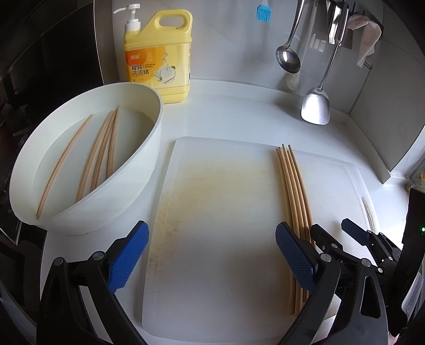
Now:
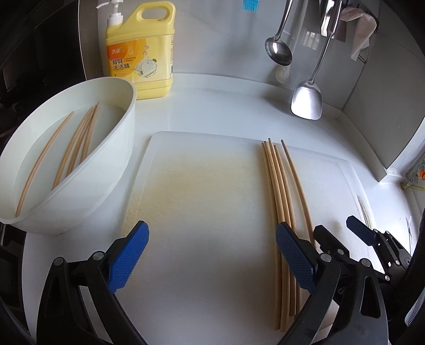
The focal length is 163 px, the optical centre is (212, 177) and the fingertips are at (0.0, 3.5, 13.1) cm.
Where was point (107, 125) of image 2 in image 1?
[131, 130]
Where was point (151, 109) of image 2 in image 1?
[171, 114]
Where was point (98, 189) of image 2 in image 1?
[131, 191]
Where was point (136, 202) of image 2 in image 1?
[166, 202]
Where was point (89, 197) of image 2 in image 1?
[121, 199]
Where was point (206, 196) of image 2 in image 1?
[228, 198]
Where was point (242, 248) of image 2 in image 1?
[260, 244]
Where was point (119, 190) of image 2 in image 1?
[147, 192]
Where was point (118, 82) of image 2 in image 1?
[139, 88]
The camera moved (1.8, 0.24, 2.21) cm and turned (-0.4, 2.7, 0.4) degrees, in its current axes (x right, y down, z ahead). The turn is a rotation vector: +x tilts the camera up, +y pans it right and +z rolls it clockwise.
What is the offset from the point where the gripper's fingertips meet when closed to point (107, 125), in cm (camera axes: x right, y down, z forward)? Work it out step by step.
Same point in image 1: (131, 130)
Lens distortion: too large to triangulate
Estimated depth ≈ 20.7 cm
Right of the camera ≈ -16.3 cm
Down from the camera ≈ -8.1 cm
Offset = (right, down, depth) − fingertips = (-16.3, -8.1, 20.7) − (0.0, 3.5, 13.1) = (-16.3, -11.6, 7.6) cm
Is that point where the fingertips would close? no
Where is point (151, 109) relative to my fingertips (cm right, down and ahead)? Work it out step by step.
Same point in image 1: (171, 114)
Lens distortion: too large to triangulate
Estimated depth ≈ 28.1 cm
Right of the camera ≈ -11.9 cm
Down from the camera ≈ -13.2 cm
Offset = (right, down, depth) − fingertips = (-11.9, -13.2, 28.1) − (0.0, 3.5, 13.1) = (-11.9, -16.7, 15.0) cm
Is that point where the fingertips would close? no
